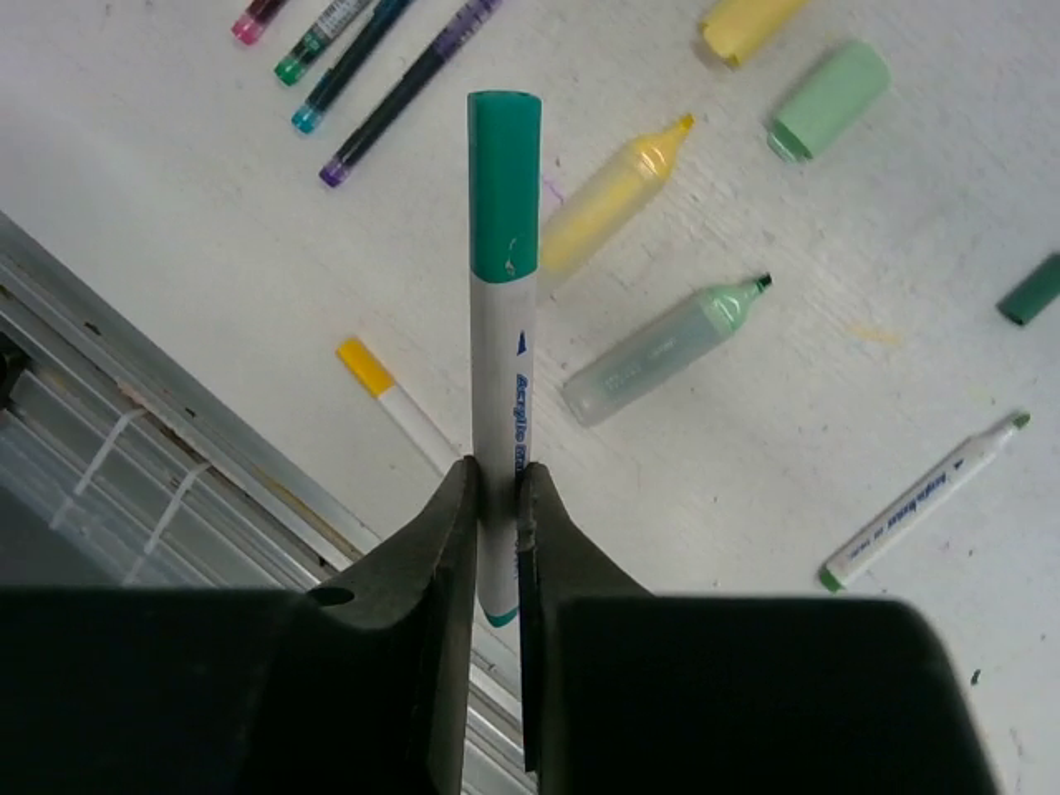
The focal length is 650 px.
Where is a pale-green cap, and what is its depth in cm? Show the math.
Location: (828, 100)
Opposite edges: (802, 79), (849, 126)
Apparent size = √((849 - 802)² + (126 - 79)²) = 66 px
Real size ≈ 2.6 cm
Depth = focal length × real size / apparent size = 650 × 2.6 / 66 = 25.6 cm
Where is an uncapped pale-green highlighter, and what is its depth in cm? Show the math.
Location: (663, 355)
Opposite edges: (570, 408), (769, 276)
Apparent size = √((769 - 570)² + (408 - 276)²) = 239 px
Real size ≈ 10.4 cm
Depth = focal length × real size / apparent size = 650 × 10.4 / 239 = 28.3 cm
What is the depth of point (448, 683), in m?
0.091
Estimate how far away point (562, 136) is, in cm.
28.1
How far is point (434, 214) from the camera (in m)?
0.297
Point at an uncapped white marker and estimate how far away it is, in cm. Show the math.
Location: (926, 502)
Opposite edges: (822, 585), (1023, 410)
Apparent size = √((1023 - 822)² + (585 - 410)²) = 267 px
Real size ≈ 11.5 cm
Depth = focal length × real size / apparent size = 650 × 11.5 / 267 = 28.0 cm
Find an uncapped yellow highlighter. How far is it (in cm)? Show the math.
Location: (613, 189)
Opposite edges: (593, 176), (632, 216)
Apparent size = √((632 - 593)² + (216 - 176)²) = 56 px
Real size ≈ 2.4 cm
Depth = focal length × real size / apparent size = 650 × 2.4 / 56 = 27.9 cm
